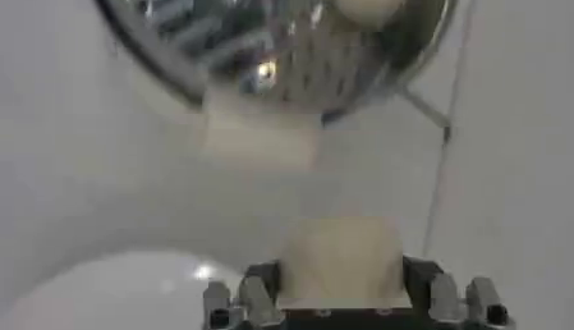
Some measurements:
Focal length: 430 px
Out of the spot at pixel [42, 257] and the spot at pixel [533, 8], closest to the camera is the spot at pixel [42, 257].
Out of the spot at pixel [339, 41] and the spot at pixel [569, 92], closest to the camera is the spot at pixel [339, 41].
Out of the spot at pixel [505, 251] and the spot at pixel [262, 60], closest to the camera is the spot at pixel [262, 60].
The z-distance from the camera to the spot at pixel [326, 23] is 15 inches.
